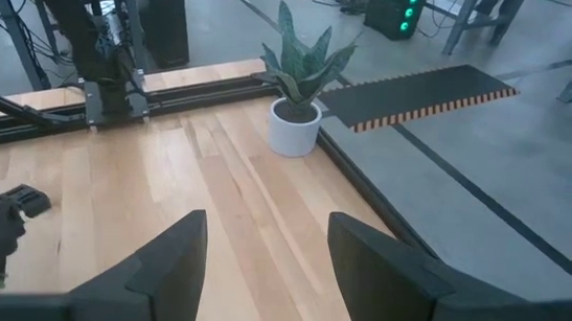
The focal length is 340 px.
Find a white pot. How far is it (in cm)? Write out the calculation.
Pixel: (292, 136)
Edges: (269, 124), (316, 132)
Size in pixels = √((316 − 269)² + (132 − 124)²) = 48 px
True size ≈ 8.9 cm
Depth = focal length × true size ÷ size in pixels = 340 × 8.9 ÷ 48 = 63.0 cm
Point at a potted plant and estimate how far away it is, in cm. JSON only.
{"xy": [305, 71], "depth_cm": 55.6}
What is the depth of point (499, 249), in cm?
155.8
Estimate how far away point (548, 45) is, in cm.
324.4
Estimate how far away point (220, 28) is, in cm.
348.8
